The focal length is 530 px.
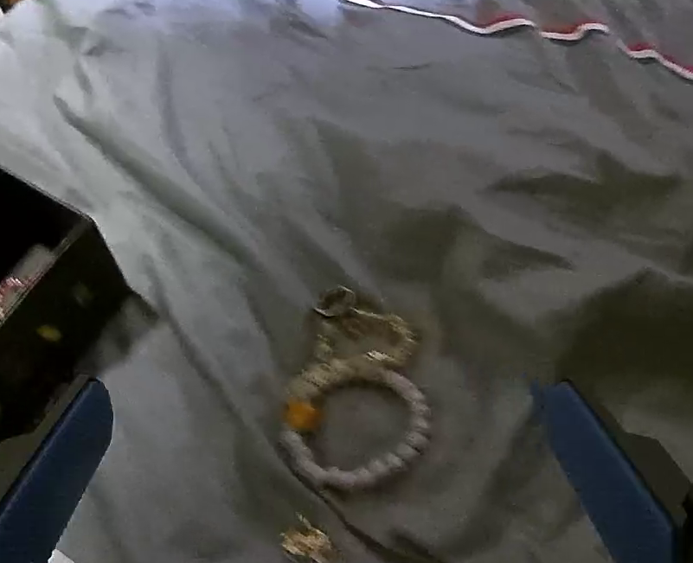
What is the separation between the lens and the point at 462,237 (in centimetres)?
27.9

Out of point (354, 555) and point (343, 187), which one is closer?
point (354, 555)

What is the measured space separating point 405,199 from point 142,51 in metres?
0.246

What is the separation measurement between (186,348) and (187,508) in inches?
3.31

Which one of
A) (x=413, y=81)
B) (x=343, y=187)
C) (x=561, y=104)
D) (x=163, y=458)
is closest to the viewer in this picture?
(x=163, y=458)

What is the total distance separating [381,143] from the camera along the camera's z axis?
0.319 m

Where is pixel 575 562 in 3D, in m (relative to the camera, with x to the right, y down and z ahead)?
(0.098, 0.123, 0.193)

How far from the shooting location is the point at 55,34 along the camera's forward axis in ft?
1.193

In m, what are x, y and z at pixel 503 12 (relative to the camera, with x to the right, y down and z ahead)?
(0.146, -0.241, 0.428)

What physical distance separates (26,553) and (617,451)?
3.92 inches

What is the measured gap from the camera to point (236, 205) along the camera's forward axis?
0.310 metres

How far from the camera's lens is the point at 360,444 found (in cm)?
24.0

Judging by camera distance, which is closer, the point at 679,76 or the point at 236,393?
the point at 236,393

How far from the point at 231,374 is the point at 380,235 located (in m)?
0.110

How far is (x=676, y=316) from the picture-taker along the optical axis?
236mm

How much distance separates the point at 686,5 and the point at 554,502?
0.461 metres

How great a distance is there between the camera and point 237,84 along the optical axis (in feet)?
1.232

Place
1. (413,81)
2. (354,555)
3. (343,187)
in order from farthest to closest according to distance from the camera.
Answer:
1. (413,81)
2. (343,187)
3. (354,555)

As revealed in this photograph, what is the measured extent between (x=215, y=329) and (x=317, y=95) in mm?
190

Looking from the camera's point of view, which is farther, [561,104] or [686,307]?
[561,104]

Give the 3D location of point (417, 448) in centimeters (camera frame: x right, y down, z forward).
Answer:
(3.2, 7.6, 23.4)

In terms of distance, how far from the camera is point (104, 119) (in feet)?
1.081

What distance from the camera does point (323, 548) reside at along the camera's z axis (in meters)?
0.213
